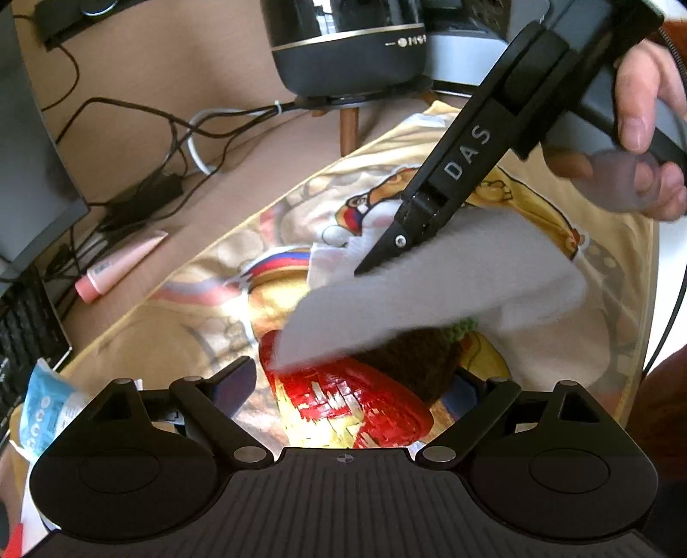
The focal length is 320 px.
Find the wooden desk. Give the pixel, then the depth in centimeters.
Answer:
(215, 65), 37.3 centimeters

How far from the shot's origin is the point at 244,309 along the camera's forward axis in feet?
0.708

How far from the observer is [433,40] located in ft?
1.287

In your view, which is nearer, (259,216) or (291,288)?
(291,288)

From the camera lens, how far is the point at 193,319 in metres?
0.222

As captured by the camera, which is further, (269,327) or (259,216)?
(259,216)

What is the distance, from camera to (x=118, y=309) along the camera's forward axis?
0.250 meters

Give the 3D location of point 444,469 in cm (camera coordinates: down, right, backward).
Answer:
(3.7, 2.0, -5.4)

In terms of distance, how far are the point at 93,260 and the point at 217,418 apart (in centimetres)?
36.2

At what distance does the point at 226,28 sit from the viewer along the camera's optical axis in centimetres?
34.9

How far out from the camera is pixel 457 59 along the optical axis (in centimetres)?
38.6

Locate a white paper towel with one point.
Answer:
(434, 292)

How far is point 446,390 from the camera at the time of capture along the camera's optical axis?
110 mm

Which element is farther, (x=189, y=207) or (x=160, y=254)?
(x=189, y=207)

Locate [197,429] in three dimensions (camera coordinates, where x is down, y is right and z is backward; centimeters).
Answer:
(3.8, -3.8, -7.1)

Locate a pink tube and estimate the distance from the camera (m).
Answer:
(118, 271), 0.274 m

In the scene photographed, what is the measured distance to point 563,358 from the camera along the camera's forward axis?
14.5cm

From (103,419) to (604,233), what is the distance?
32.1 cm

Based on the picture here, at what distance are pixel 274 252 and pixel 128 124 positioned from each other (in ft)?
1.044

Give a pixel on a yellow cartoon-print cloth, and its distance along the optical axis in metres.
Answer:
[206,318], 0.219 metres

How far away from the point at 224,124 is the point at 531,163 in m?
0.399
